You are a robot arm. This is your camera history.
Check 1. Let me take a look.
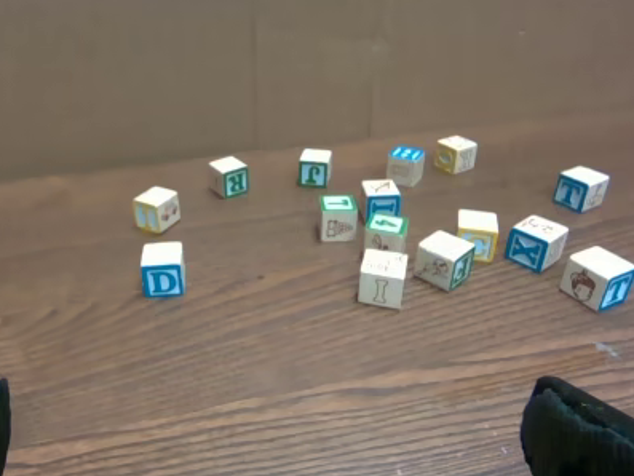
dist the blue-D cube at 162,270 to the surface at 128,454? Approximately 0.141 m
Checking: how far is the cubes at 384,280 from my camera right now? Approximately 0.374 m
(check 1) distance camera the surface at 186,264 Approximately 0.425 m
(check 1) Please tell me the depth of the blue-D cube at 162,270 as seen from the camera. Approximately 0.376 m
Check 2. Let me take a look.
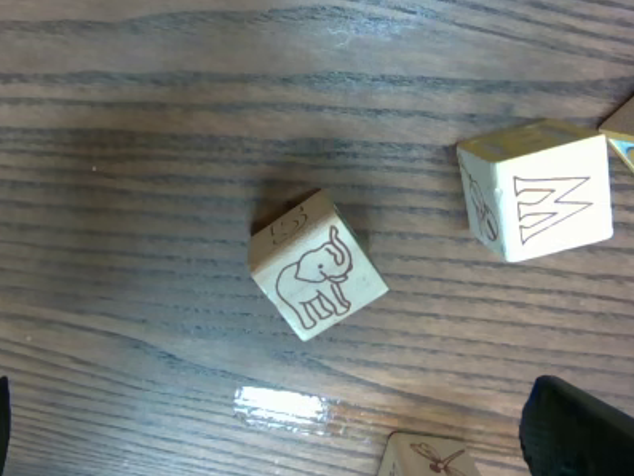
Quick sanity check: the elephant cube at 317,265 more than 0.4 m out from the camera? No
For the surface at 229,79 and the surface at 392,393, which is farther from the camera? The surface at 392,393
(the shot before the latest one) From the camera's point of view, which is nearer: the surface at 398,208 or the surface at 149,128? The surface at 398,208
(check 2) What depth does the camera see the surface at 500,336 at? Approximately 0.202 m
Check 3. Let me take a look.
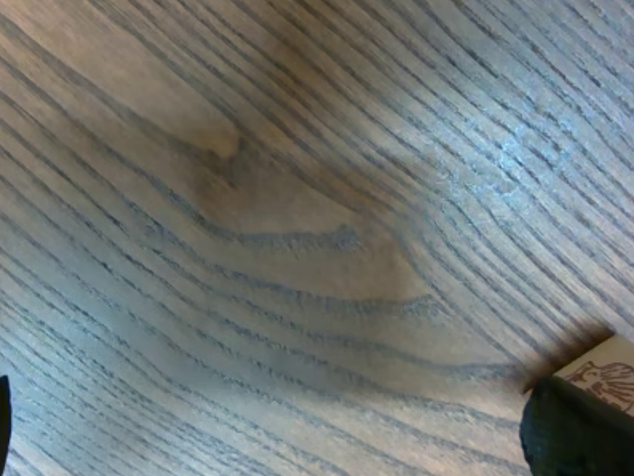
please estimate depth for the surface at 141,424 Approximately 0.157 m
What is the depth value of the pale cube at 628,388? Approximately 0.142 m
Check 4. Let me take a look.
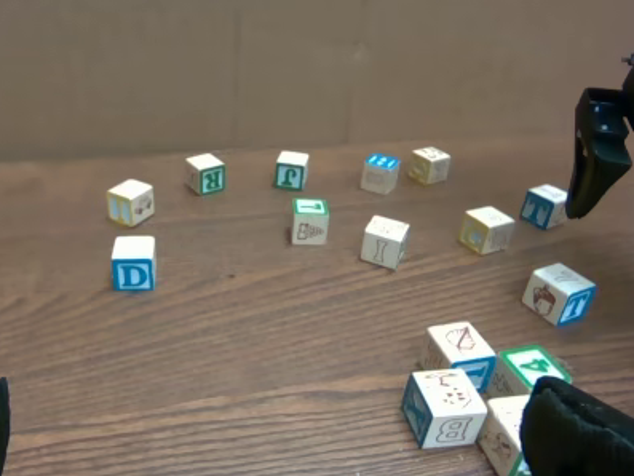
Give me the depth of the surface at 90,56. Approximately 0.520 m
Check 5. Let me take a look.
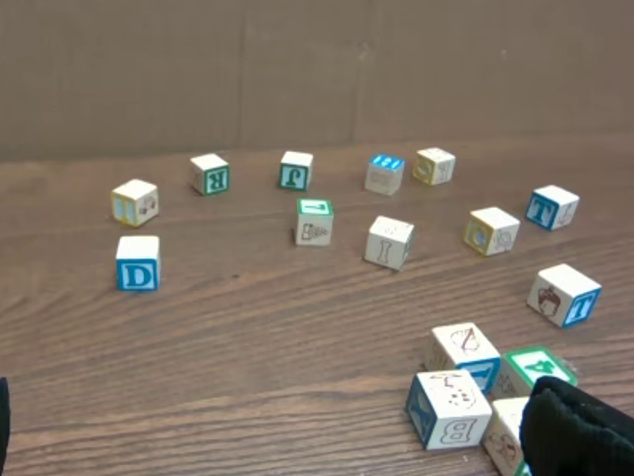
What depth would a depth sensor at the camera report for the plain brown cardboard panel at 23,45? Approximately 0.491 m
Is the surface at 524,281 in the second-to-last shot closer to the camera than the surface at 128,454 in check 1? No
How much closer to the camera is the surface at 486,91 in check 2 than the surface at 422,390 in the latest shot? 0.126 m
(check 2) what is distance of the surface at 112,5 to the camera Approximately 0.148 m
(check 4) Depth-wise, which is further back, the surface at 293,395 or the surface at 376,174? The surface at 376,174
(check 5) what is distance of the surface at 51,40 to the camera Approximately 0.499 m
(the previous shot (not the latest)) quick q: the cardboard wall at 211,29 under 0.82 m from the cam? Yes
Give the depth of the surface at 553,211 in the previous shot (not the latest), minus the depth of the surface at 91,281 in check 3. 0.372 m
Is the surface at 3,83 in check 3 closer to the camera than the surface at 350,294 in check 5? Yes
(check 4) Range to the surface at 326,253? Approximately 0.451 m
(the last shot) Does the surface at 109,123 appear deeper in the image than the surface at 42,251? Yes
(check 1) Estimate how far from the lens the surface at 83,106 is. Approximately 0.538 m
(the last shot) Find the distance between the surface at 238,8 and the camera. Approximately 0.545 m
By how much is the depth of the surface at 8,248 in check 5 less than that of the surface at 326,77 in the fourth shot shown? 0.218 m
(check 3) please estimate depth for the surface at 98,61 Approximately 0.129 m
